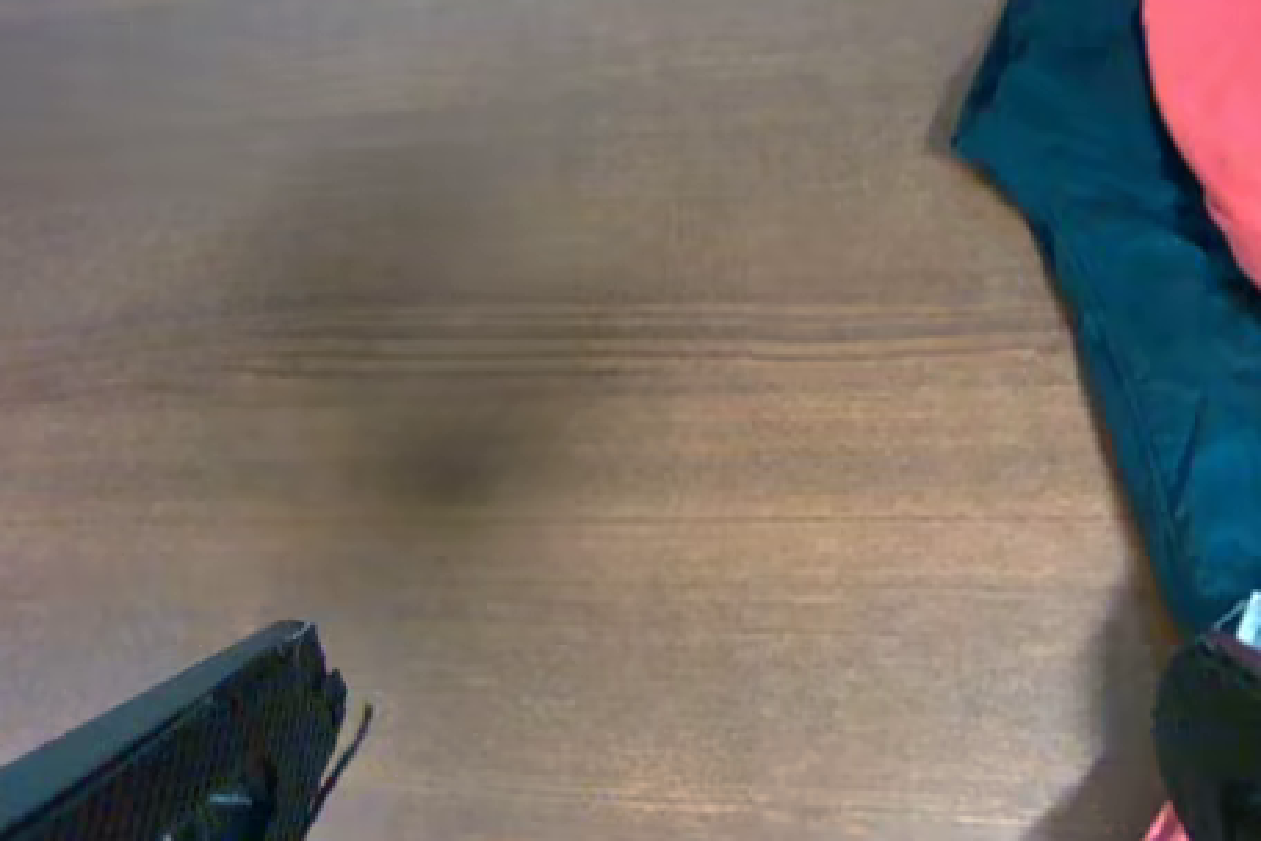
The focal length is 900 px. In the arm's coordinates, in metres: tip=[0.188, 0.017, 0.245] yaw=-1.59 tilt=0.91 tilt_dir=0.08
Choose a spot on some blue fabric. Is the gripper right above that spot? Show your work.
Blue fabric: at (1229, 430)
Going straight down, the gripper lands at: (829, 764)
Error right in the picture ≈ 0.153 m
Error up in the picture ≈ 0.112 m
Picture right, in the arm's axes = (cos(yaw), sin(yaw)) = (cos(-1.59), sin(-1.59)) = (-0.019, -1.000)
Picture up, in the arm's axes = (-sin(yaw), cos(yaw)) = (1.000, -0.019)
Move = error right · picture right + error up · picture up = 0.153 · (-0.019, -1.000) + 0.112 · (1.000, -0.019) = (0.109, -0.155) m
Target = tip + move = (0.188, 0.017) + (0.109, -0.155) = (0.297, -0.138) m
Length of the move = √(0.109² + (-0.155)²) = 0.189 m
Lined up (within 0.02 m)? 0.189 ≥ 0.02, so no
